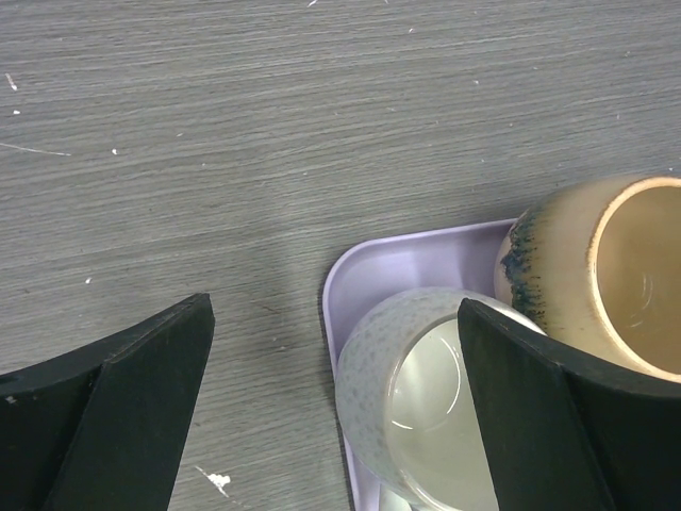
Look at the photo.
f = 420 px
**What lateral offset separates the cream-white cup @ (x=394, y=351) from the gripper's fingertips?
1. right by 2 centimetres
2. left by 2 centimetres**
1

